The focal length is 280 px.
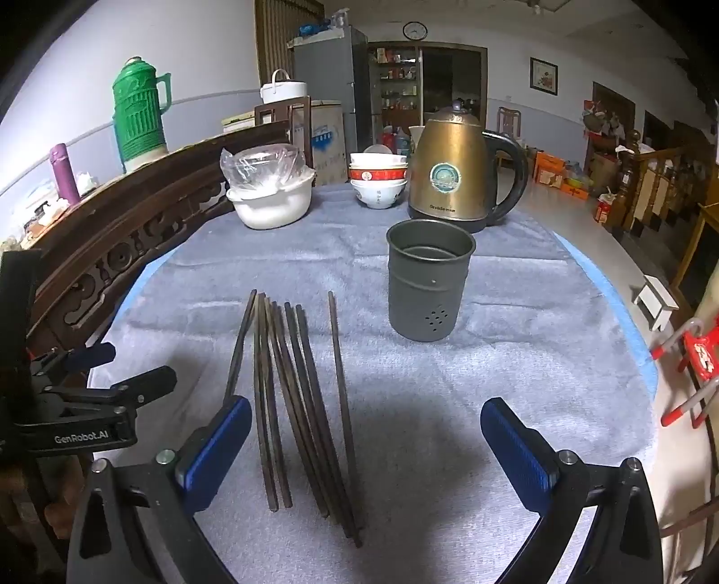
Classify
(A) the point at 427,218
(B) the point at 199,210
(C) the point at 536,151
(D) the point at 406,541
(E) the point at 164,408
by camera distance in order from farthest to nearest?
1. (C) the point at 536,151
2. (B) the point at 199,210
3. (A) the point at 427,218
4. (E) the point at 164,408
5. (D) the point at 406,541

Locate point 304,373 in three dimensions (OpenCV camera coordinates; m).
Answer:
(-0.056, 0.055, 0.258)

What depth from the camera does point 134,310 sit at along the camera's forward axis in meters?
0.342

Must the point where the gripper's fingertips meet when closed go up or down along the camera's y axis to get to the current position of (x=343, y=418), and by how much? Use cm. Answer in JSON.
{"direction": "down", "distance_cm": 5.0}

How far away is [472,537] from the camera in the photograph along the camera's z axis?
141 mm

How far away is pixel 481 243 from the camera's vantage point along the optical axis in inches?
16.77

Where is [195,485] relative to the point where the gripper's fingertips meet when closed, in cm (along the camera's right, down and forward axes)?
(-4.8, 1.1, -7.3)

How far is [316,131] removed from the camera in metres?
1.696

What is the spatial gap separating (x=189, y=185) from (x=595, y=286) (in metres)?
0.837

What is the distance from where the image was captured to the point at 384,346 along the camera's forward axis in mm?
278

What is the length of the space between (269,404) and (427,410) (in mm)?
141

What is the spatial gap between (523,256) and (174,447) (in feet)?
1.763

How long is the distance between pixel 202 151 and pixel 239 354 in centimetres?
55.8

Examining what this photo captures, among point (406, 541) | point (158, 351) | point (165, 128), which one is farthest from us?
point (165, 128)

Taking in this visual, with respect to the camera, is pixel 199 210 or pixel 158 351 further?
pixel 199 210

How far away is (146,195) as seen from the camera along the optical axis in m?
0.395

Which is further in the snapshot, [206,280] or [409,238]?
[206,280]

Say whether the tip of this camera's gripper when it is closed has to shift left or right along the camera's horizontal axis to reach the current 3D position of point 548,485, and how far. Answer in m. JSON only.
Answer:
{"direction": "right", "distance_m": 0.050}

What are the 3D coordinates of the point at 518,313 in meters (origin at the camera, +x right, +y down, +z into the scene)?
(0.189, -0.003, 0.301)

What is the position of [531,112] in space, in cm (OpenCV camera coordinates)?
(257.8, -313.0, 277.6)

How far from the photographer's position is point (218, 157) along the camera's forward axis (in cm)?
55.7

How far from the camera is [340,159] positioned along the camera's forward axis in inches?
90.59

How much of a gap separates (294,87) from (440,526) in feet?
6.844

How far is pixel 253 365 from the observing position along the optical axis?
268 mm

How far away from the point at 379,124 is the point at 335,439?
4.022 m

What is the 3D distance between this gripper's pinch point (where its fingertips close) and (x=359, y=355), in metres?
0.143

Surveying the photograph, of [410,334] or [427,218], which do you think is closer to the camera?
[410,334]
